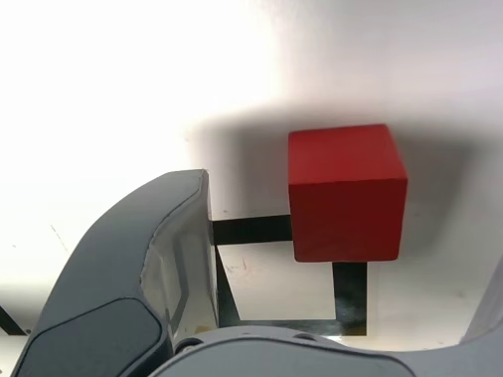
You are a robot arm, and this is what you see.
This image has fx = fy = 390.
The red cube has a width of 3.7 centimeters.
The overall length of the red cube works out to 5.4 centimeters.
